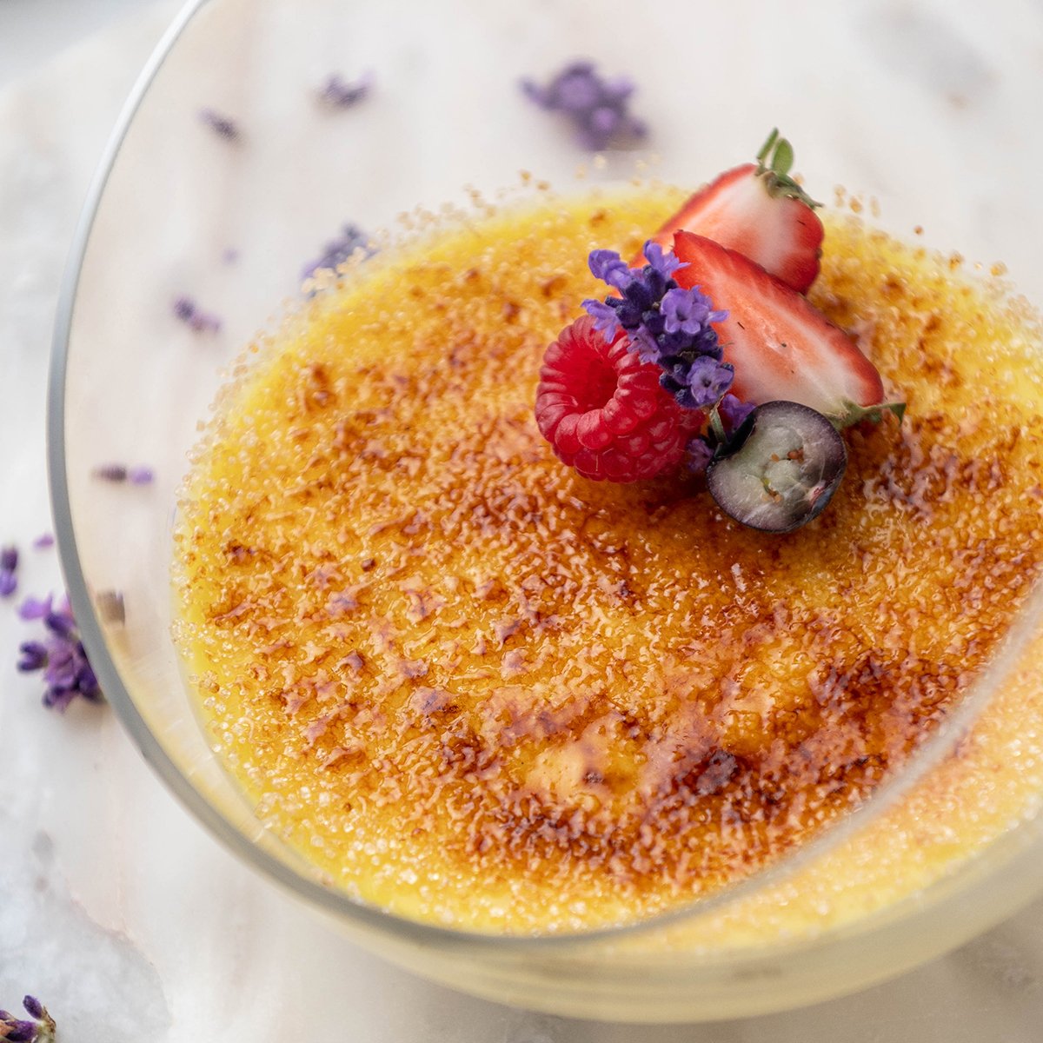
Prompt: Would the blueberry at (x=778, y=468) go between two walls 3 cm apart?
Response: yes

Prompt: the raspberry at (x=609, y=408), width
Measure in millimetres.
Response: Probably around 20 mm.

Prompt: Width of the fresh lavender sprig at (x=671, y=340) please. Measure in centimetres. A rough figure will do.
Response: That'd be about 1 cm.

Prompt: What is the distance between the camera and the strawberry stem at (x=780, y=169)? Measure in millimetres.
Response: I'd estimate 232 mm.

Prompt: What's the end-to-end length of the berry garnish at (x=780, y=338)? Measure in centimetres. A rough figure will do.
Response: I'd put the berry garnish at (x=780, y=338) at 3 cm.

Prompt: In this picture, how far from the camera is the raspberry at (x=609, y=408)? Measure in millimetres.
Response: 205 mm from the camera.

